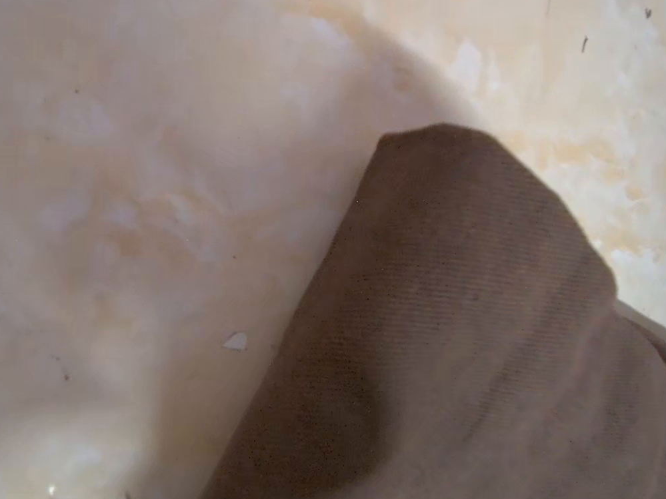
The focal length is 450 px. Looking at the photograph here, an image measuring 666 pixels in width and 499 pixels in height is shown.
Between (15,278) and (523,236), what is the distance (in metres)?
0.130

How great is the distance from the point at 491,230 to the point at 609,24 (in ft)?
0.491

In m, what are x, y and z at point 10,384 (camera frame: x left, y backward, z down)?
(0.080, -0.101, 0.031)

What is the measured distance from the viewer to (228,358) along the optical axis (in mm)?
129

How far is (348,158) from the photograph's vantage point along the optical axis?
15.0 centimetres

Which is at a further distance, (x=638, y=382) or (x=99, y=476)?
(x=638, y=382)

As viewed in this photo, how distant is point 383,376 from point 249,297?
4.6 cm

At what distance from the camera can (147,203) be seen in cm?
11.8

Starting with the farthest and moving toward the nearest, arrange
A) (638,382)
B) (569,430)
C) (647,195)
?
(647,195) > (638,382) > (569,430)

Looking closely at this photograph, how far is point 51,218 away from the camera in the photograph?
0.349 feet

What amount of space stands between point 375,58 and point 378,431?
110mm

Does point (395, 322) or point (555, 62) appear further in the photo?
point (555, 62)

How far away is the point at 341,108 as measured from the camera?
14.9 centimetres

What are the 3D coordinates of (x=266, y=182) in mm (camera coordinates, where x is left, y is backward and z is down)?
(21, -136, -19)

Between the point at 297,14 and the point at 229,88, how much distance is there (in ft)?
0.103

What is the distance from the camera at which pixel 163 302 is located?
12.0 cm

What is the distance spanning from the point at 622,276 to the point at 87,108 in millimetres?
233

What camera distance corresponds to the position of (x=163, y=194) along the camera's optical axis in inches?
4.73

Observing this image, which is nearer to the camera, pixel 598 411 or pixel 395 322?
pixel 395 322

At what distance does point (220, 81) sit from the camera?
12.9 centimetres

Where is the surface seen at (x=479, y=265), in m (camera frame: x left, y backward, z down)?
(-0.037, -0.121, 0.004)

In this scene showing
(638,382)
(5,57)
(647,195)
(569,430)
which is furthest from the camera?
(647,195)

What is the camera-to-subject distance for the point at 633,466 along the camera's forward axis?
164mm
